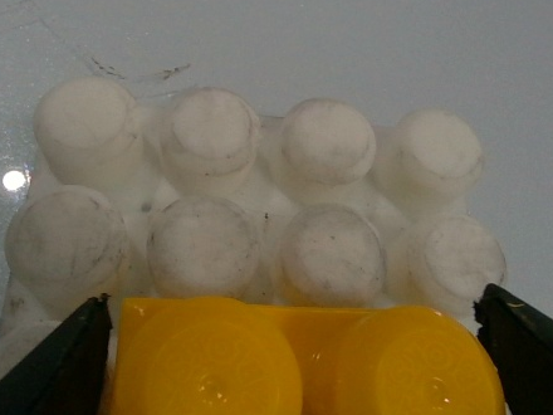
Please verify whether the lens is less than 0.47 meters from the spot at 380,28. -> Yes.
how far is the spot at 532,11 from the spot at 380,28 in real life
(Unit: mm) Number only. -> 72
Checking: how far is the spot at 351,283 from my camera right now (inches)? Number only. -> 4.4
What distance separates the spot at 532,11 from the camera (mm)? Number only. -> 217
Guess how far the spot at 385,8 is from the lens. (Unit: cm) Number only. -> 20.2
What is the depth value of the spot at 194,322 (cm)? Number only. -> 7.2
